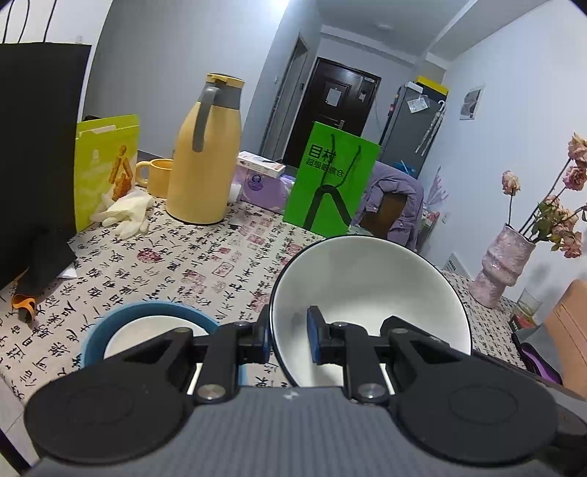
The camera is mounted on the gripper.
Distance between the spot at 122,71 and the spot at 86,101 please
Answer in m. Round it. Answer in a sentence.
A straight line from the spot at 122,71 to the spot at 86,101 would be 0.86 m long.
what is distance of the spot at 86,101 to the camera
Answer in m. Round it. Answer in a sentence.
From the viewpoint of this photo, the spot at 86,101 is 2.84 m away.
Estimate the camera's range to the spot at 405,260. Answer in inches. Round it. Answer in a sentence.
The camera sees the spot at 405,260 at a depth of 7 in.
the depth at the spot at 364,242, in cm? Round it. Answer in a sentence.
The range from the camera to the spot at 364,242 is 17 cm.
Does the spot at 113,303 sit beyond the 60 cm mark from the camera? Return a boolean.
false
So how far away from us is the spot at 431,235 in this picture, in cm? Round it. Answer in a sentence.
The spot at 431,235 has a depth from the camera of 210 cm.
